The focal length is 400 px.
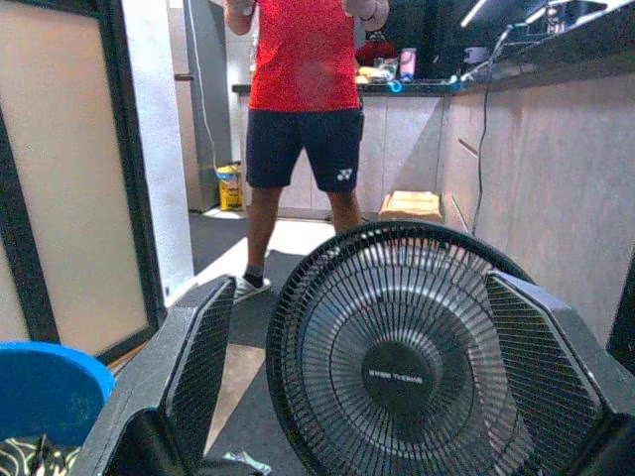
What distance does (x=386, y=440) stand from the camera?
1.459ft

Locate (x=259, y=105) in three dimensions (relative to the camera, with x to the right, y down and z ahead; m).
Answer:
(-0.181, -0.411, 1.260)

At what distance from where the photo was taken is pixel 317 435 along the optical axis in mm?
478

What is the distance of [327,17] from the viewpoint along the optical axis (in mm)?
1142

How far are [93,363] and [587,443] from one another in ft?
1.39

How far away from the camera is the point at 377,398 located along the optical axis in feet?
1.44

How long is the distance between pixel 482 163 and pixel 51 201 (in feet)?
3.70

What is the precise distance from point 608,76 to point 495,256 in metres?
0.28

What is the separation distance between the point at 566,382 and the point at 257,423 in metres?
0.99

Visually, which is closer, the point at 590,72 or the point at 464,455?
the point at 464,455

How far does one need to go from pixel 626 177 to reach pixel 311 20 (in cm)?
97.4

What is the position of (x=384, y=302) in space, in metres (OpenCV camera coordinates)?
(0.075, 0.074, 0.447)

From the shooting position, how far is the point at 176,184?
1303 mm

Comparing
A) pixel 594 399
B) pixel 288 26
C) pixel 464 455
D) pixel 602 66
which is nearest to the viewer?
pixel 594 399

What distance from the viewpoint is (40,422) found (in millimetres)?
425

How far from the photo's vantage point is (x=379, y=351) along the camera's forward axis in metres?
0.44

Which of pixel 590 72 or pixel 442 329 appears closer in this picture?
pixel 442 329

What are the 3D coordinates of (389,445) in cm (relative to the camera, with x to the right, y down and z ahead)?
(8.0, 23.1, 44.4)

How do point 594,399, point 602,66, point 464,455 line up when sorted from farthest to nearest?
1. point 602,66
2. point 464,455
3. point 594,399

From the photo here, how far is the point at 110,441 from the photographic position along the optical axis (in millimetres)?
62

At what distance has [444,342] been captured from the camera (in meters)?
0.42

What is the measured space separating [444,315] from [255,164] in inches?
40.08

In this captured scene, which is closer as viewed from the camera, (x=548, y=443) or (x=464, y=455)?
(x=548, y=443)
